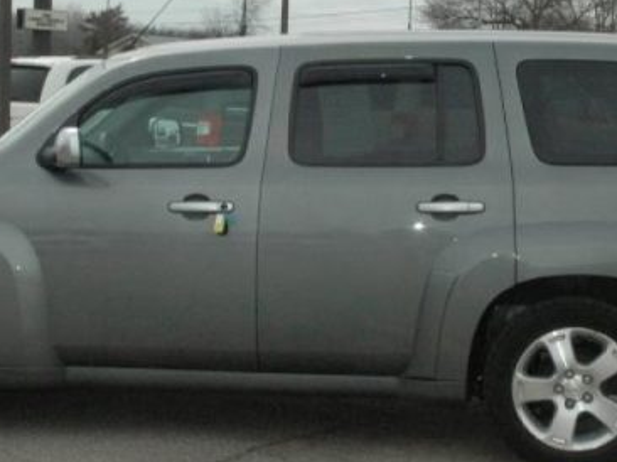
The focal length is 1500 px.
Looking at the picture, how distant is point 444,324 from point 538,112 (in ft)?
3.20

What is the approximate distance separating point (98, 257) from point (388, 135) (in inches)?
51.7

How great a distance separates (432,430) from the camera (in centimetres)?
692

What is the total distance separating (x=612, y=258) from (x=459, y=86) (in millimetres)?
955

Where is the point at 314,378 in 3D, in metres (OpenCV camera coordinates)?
(0.02, 0.61, 6.27)

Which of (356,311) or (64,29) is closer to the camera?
(356,311)

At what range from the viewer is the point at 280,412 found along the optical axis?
721 centimetres

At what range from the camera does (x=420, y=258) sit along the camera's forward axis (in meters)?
6.15

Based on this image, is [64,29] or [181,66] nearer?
[181,66]

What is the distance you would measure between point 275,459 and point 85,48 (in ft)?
103

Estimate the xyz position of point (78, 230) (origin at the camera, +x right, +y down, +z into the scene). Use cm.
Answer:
(-96, 0, 627)

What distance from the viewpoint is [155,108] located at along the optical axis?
644 centimetres

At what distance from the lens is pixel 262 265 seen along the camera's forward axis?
6193 millimetres

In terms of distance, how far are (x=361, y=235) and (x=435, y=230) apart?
0.99ft

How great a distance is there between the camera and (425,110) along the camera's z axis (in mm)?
6303

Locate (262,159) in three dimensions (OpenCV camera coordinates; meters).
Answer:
(-0.19, -0.30, 6.27)

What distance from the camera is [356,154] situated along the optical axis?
247 inches

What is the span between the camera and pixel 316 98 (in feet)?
20.8

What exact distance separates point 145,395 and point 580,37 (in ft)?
9.04

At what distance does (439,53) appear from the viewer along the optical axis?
250 inches
